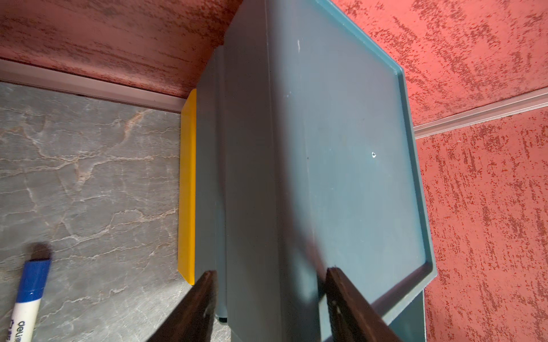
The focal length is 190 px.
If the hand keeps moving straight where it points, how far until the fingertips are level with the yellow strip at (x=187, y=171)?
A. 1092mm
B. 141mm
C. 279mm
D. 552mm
B. 141mm

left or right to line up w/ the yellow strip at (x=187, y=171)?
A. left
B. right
A. left

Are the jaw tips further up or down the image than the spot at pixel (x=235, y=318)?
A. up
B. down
A. up

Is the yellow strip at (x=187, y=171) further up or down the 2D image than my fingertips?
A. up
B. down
A. up

